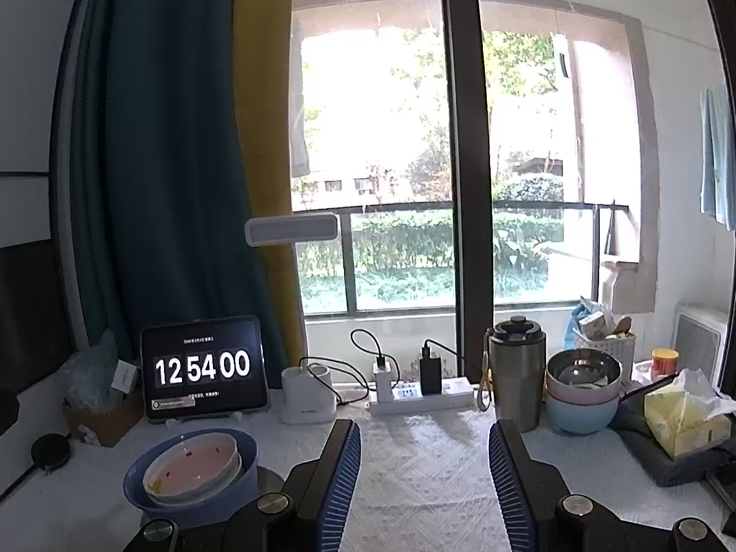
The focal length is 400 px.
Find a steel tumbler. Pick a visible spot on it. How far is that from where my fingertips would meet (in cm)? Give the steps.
Where the fingertips would meet: pixel (427, 433), depth ≈ 12.9 cm
Steel tumbler: pixel (517, 374), depth ≈ 56.5 cm
Forward = object depth − fingertip depth = 56.5 − 12.9 = 43.6 cm
Right of the fingertips ≈ 13.4 cm
Down from the fingertips ≈ 3.7 cm
Distance = √(forward² + right² + down²) = √(43.6² + 13.4² + 3.7²) = 45.8 cm
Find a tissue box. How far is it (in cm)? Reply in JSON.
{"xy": [683, 416], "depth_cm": 43.4}
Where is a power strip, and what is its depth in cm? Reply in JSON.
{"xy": [420, 402], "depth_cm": 67.9}
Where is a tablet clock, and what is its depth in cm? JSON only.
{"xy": [203, 367], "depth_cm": 64.5}
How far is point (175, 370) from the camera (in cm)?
62.5
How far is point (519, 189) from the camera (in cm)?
214.9
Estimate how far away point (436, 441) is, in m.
0.59
